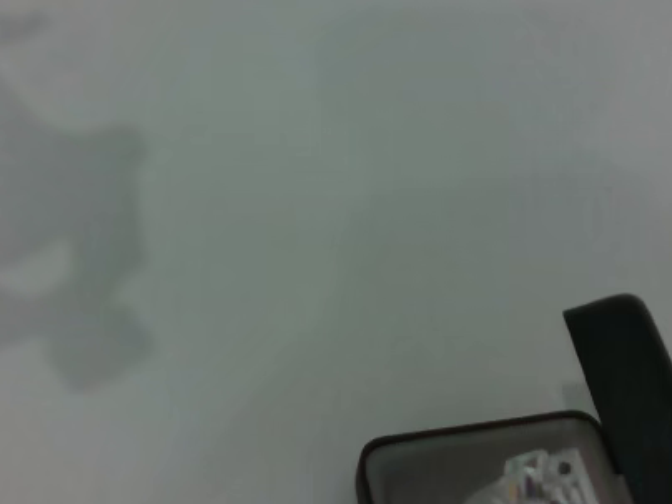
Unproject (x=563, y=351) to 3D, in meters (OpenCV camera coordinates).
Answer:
(0.063, 0.028, 0.283)

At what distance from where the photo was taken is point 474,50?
353 mm

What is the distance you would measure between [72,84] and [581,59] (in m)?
0.173

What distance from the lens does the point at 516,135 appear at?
32.9 centimetres

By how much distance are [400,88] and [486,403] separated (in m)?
0.118

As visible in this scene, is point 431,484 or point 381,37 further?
point 381,37

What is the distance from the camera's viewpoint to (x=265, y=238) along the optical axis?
11.70 inches

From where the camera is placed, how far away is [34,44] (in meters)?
0.341

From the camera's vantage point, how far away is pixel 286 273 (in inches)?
11.44

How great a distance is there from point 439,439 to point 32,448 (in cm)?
10.4

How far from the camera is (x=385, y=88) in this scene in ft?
1.112

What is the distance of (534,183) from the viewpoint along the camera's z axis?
0.317 meters

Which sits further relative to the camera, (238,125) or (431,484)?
(238,125)

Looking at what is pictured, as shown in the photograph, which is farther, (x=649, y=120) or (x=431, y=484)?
(x=649, y=120)

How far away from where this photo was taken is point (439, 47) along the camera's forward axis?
35.3 cm

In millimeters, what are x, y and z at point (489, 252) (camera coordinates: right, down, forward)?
(46, 0, 301)

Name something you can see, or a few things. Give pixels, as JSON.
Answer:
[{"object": "lid", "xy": [646, 438]}]

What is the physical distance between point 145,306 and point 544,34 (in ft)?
0.577
